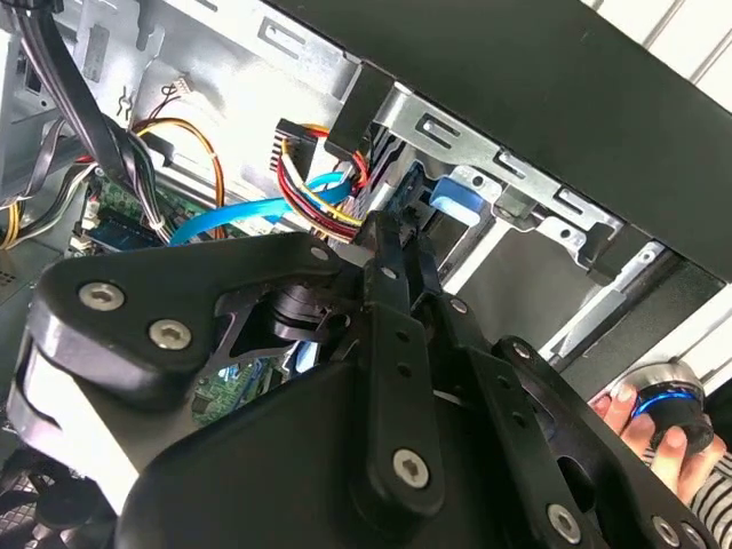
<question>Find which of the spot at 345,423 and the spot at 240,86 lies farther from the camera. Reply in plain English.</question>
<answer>That would be the spot at 240,86.</answer>
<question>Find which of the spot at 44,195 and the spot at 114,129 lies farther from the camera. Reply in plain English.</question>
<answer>That would be the spot at 44,195.</answer>
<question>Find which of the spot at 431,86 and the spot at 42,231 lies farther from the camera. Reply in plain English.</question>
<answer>That would be the spot at 42,231.</answer>
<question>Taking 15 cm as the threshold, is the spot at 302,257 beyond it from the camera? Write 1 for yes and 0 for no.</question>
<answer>0</answer>
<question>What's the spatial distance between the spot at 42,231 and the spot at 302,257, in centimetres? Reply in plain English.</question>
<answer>Close to 29 cm.</answer>
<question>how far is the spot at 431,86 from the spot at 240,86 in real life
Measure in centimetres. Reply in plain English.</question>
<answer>Just about 20 cm.</answer>
